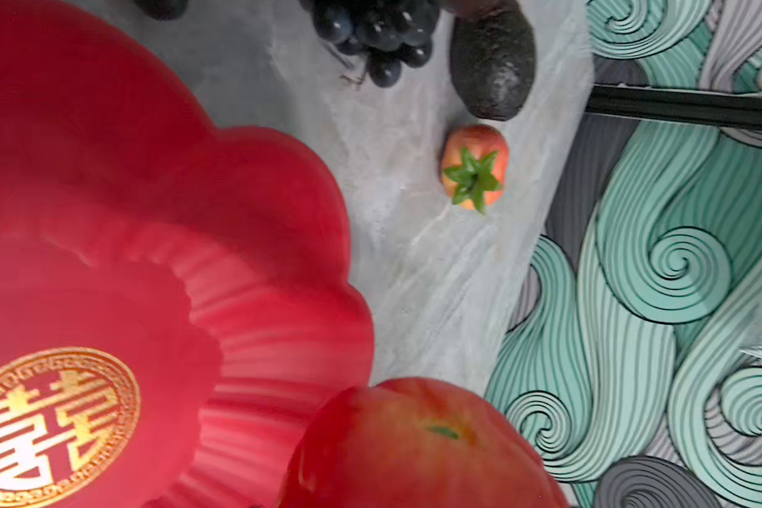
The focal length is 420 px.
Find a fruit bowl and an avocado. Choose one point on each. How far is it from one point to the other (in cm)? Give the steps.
Fruit bowl: pixel (95, 318), depth ≈ 16.0 cm
Avocado: pixel (491, 53), depth ≈ 28.4 cm
Difference across the image ≈ 23.9 cm
Depth difference = 28.4 − 16.0 = 12.4 cm
Total distance = √(difference across the image² + depth difference²) = √(23.9² + 12.4²) = 26.9 cm
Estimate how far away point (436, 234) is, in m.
0.360
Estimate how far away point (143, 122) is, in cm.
11.9
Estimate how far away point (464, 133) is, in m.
0.319
